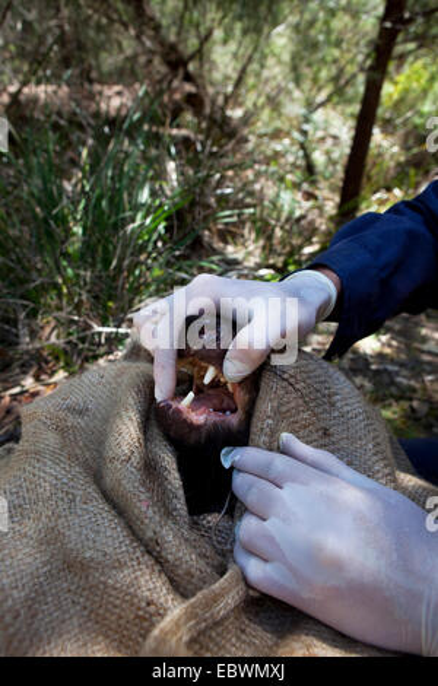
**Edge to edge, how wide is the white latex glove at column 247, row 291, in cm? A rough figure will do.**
~8 centimetres

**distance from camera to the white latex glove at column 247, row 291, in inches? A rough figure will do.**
~26 inches

